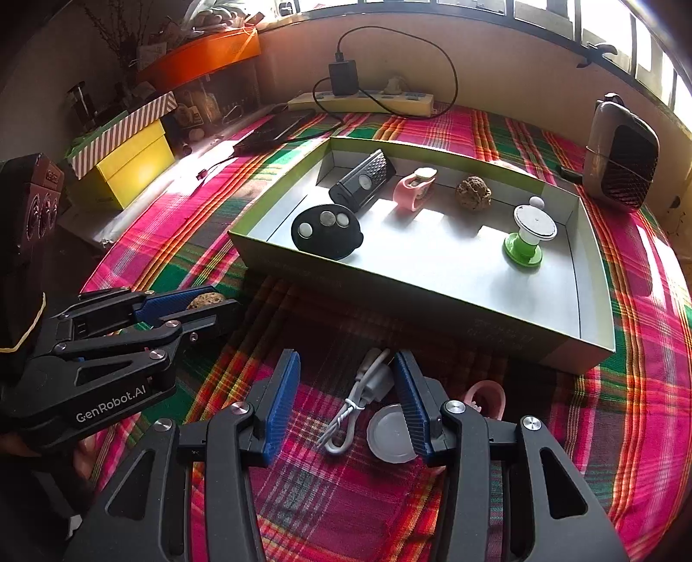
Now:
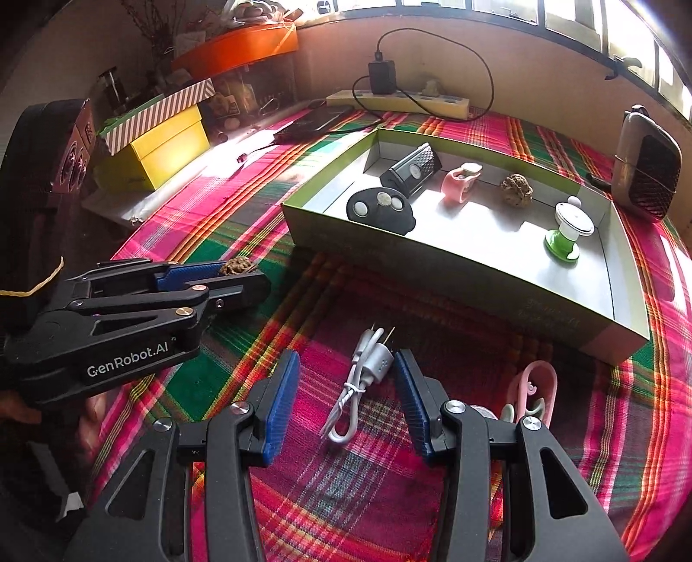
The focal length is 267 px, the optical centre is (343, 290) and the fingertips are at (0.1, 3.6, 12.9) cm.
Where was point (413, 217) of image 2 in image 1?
[361, 232]
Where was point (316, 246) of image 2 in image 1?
[265, 270]
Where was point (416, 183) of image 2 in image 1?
[367, 194]
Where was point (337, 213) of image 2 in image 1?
[281, 237]
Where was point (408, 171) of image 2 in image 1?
[357, 183]
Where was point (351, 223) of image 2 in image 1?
[292, 250]
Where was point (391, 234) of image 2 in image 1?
[330, 261]
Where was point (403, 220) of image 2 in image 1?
[349, 237]
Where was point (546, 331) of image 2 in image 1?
[499, 347]
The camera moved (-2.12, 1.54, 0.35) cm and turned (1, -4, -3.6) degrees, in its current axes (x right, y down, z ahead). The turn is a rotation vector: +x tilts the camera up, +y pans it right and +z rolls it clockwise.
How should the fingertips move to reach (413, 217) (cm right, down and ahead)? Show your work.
Same point in image 1: (361, 232)
Lens distortion: too large to triangulate
Depth ≈ 17.2 cm
Right of the camera ≈ 4.7 cm
Down from the camera ≈ -4.9 cm
From the fingertips = (right, down, depth) − fingertips = (4.7, -4.9, 17.2) − (0.1, 3.6, 12.9) = (4.6, -8.5, 4.3) cm
Between the fingers? no
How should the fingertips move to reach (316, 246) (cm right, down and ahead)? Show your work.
Same point in image 1: (265, 270)
Lens distortion: too large to triangulate
Depth ≈ 17.3 cm
Right of the camera = (x − centre x) × depth / focal length = (316 − 343) × 17.3 / 267 = -1.7 cm
Down from the camera = (y − centre y) × depth / focal length = (246 − 290) × 17.3 / 267 = -2.9 cm
From the fingertips = (right, down, depth) − fingertips = (-1.7, -2.9, 17.3) − (0.1, 3.6, 12.9) = (-1.8, -6.5, 4.4) cm
Between the fingers? no
